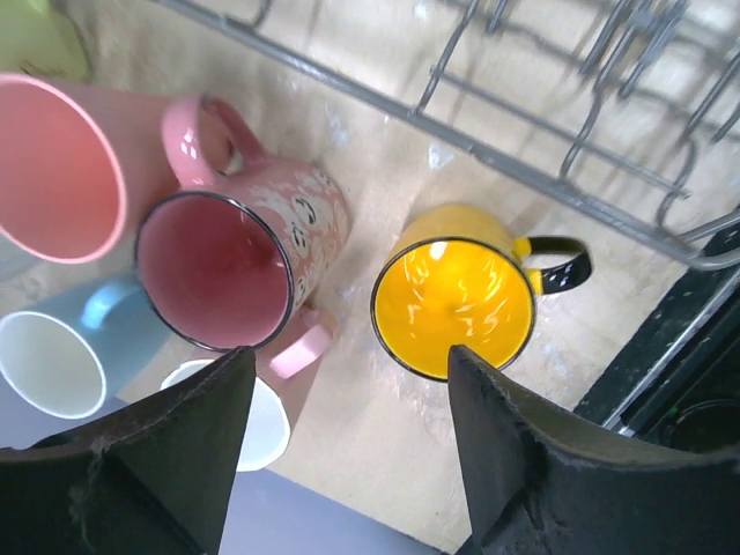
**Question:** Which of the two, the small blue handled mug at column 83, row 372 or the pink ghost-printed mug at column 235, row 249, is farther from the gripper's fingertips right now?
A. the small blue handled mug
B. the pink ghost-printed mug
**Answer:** A

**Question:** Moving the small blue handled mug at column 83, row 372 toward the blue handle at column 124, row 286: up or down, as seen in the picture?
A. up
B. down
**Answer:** A

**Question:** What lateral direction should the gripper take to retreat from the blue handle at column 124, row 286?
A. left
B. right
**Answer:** B

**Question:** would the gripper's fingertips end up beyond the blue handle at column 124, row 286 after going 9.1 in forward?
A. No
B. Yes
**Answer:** B

